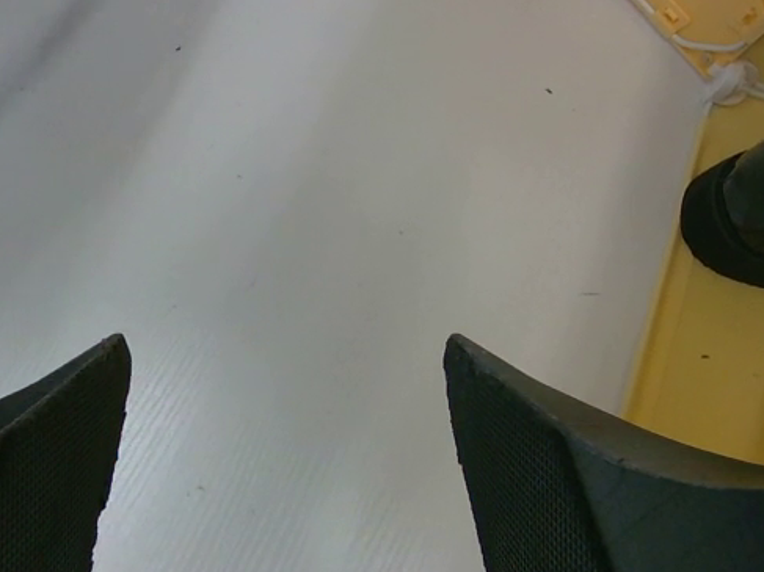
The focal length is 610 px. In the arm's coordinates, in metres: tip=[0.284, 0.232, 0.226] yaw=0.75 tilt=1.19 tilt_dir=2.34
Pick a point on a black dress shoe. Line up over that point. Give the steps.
Black dress shoe: pixel (739, 207)
Where the gripper would land: (302, 421)
Error right in the picture ≈ 0.246 m
Error up in the picture ≈ 0.108 m
Picture right, in the arm's axes = (cos(yaw), sin(yaw)) = (cos(0.75), sin(0.75)) = (0.732, 0.682)
Picture up, in the arm's axes = (-sin(yaw), cos(yaw)) = (-0.682, 0.732)
Move = error right · picture right + error up · picture up = 0.246 · (0.732, 0.682) + 0.108 · (-0.682, 0.732) = (0.106, 0.247) m
Goal = tip + move = (0.284, 0.232) + (0.106, 0.247) = (0.390, 0.479) m
Distance to move = √(0.106² + 0.247²) = 0.269 m
Already lined up (within 0.02 m)? 0.269 ≥ 0.02, so no
